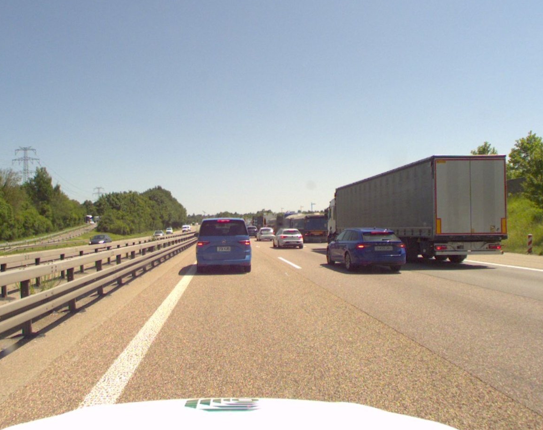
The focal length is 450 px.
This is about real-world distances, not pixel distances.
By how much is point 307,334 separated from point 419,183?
42.4 ft

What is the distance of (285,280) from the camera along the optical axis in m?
13.3

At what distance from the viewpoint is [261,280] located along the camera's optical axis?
44.5ft

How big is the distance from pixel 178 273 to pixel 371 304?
322 inches

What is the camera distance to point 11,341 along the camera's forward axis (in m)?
5.85

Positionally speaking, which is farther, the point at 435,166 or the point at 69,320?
the point at 435,166

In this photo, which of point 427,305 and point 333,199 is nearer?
point 427,305

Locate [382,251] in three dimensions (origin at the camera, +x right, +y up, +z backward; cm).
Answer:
(334, -114, -1467)

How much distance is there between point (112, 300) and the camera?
31.9 ft

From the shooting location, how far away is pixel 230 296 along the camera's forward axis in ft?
33.1

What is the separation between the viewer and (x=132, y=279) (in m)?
13.7

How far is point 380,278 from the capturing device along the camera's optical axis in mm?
13612

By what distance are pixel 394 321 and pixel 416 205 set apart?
11.7 metres

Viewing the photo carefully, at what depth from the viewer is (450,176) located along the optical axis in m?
16.7

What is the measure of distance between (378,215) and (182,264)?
963 cm

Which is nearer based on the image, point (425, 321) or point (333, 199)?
point (425, 321)

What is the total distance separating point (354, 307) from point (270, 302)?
1662mm

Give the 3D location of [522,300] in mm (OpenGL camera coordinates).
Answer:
(4847, -1682, -9594)

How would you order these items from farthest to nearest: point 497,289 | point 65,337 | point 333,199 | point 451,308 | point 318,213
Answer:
1. point 318,213
2. point 333,199
3. point 497,289
4. point 451,308
5. point 65,337

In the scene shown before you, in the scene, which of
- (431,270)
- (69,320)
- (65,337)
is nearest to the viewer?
(65,337)

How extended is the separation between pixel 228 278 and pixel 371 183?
11958mm

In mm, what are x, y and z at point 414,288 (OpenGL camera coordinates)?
(3358, -1766, -11430)

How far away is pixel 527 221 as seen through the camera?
35243mm
